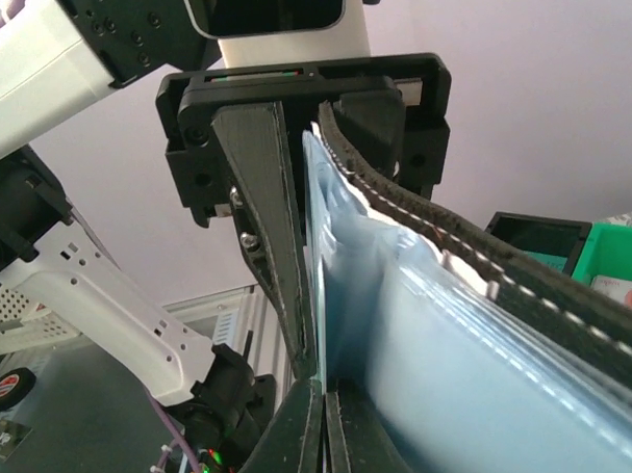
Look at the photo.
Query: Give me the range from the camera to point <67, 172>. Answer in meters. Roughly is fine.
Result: It's roughly 0.67 meters from the lens.
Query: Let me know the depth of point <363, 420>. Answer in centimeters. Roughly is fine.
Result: Close to 7 centimeters.
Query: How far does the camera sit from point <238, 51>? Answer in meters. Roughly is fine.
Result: I'd say 0.15 meters.
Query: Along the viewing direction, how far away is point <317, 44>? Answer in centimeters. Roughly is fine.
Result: The camera is 15 centimeters from point <317, 44>.
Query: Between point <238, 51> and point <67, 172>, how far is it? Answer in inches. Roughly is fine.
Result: Around 25 inches.
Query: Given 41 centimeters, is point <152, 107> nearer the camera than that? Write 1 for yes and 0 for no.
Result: 0
